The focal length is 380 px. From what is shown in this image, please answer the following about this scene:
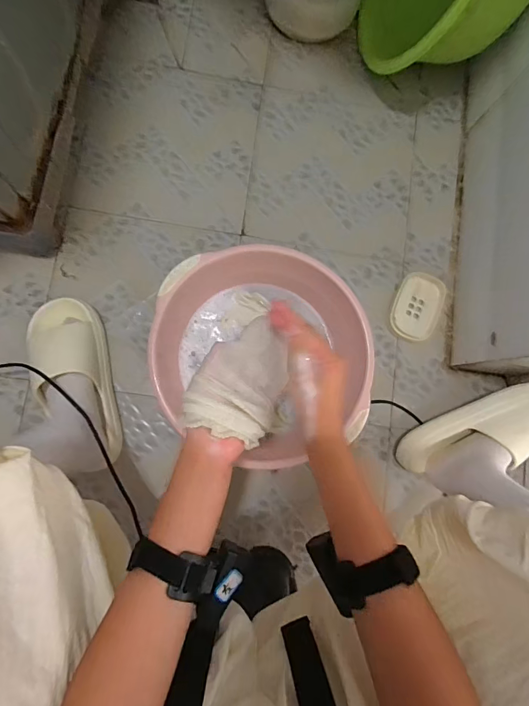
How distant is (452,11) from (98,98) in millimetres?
575

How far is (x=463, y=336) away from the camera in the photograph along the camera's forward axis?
636 millimetres

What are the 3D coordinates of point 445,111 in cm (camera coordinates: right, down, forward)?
(34.8, -46.4, 72.7)

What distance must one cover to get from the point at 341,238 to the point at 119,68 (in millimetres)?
507

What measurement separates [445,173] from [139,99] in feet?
1.89

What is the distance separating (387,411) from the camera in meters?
0.65

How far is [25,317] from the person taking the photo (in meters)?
0.60

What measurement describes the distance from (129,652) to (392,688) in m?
0.19

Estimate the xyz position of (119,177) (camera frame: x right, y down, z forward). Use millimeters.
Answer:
(-251, -303, 654)

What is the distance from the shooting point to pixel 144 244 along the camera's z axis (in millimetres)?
649

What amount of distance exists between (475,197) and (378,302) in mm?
243

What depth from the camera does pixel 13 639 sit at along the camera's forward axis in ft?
0.87

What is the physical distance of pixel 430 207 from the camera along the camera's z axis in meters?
0.71

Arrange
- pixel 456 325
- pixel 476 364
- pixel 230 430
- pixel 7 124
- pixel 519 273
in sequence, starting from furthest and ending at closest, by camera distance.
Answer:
pixel 456 325 > pixel 476 364 > pixel 519 273 > pixel 7 124 > pixel 230 430

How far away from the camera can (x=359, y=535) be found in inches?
12.52

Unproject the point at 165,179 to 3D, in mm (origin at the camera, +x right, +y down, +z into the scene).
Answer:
(-174, -305, 665)

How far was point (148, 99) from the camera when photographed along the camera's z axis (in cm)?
68.2

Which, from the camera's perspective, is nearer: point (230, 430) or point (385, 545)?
point (385, 545)

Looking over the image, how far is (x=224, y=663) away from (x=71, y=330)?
47.1 cm

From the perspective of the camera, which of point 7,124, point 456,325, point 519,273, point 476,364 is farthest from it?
point 456,325

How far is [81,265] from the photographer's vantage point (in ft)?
2.10

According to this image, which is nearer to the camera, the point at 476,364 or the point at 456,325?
the point at 476,364

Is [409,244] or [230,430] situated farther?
[409,244]
